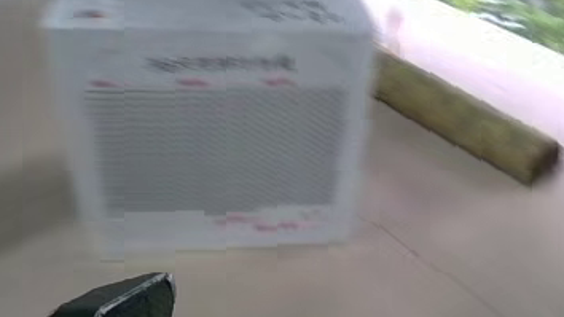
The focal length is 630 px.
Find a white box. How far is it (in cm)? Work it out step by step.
Pixel: (212, 75)
Edge pixels: (59, 106), (370, 83)
Apparent size = sqrt((370 - 59)^2 + (106 - 83)^2) = 312 px
Actual size ≈ 18.3 cm
Depth = focal length * actual size / apparent size = 630 * 18.3 / 312 = 37.0 cm
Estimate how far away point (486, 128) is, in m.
0.533
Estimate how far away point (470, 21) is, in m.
0.764
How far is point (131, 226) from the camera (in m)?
0.405
